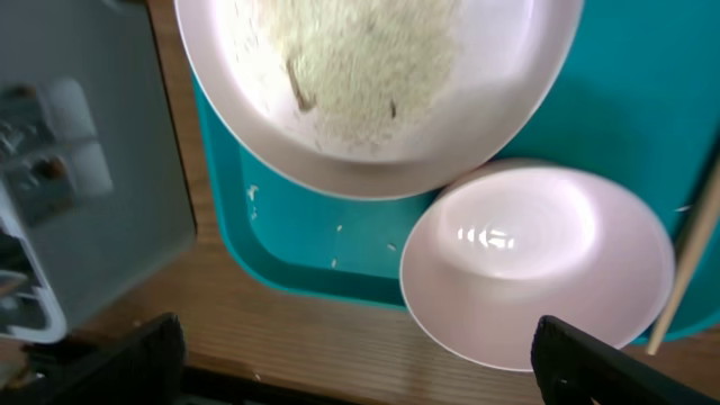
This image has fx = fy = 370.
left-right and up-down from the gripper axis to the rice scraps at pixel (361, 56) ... Right: 2 mm and up: 61 mm.
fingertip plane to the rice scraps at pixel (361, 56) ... 131 mm.
